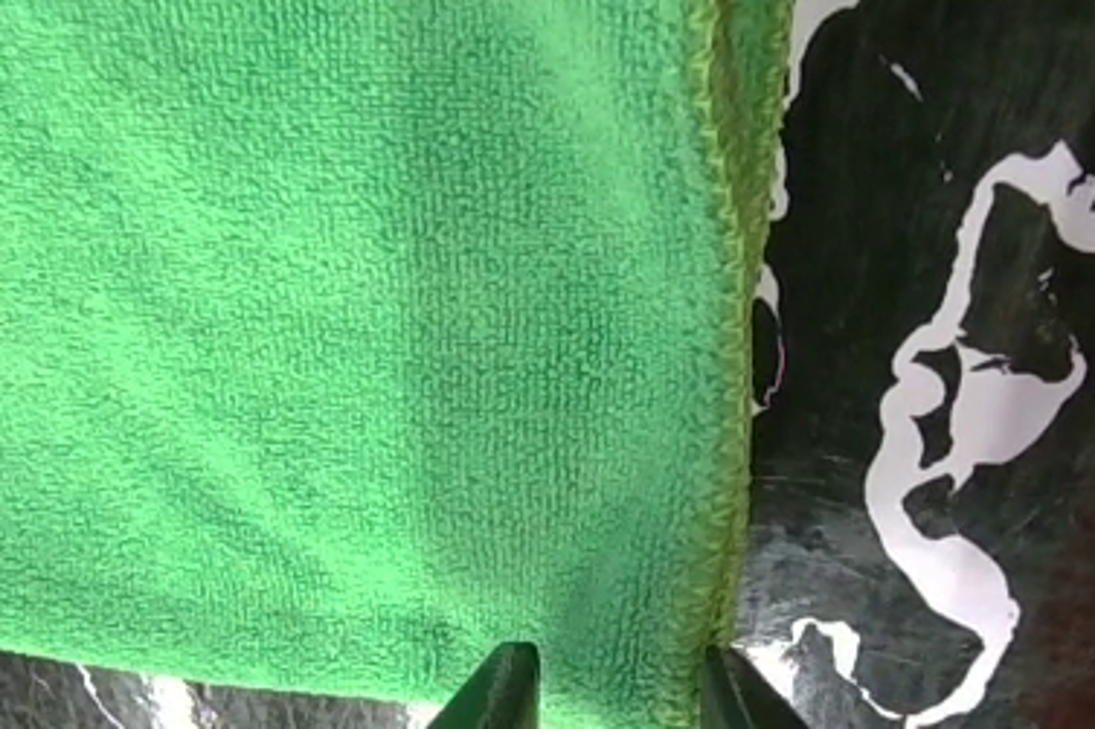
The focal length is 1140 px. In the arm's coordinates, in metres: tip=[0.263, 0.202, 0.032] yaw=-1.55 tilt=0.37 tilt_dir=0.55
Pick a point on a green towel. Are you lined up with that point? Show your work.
Green towel: at (228, 222)
Going straight down, the gripper lands at: (625, 648)
Offset right in the picture ≈ -0.053 m
Offset up in the picture ≈ 0.053 m
Picture right, in the arm's axes = (cos(yaw), sin(yaw)) = (cos(-1.55), sin(-1.55)) = (0.021, -1.000)
Picture up, in the arm's axes = (-sin(yaw), cos(yaw)) = (1.000, 0.021)
Move = offset right × picture right + offset up × picture up = -0.053 × (0.021, -1.000) + 0.053 × (1.000, 0.021) = (0.052, 0.054) m
Target = tip + move = (0.263, 0.202) + (0.052, 0.054) = (0.315, 0.256) m
Distance to move = √(0.052² + 0.054²) = 0.075 m
Lined up (within 0.02 m)? 0.075 ≥ 0.02, so no
